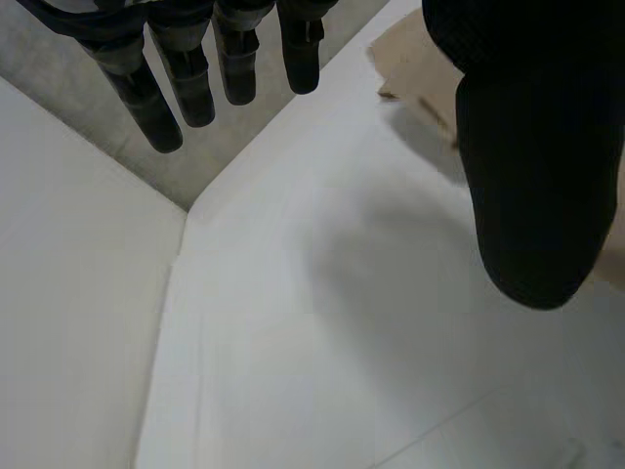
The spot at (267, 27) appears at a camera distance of 0.544m.
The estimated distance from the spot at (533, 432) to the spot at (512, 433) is 0.007m.
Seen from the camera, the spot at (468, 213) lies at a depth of 0.207m.
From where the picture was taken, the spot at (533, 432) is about 0.129m away.
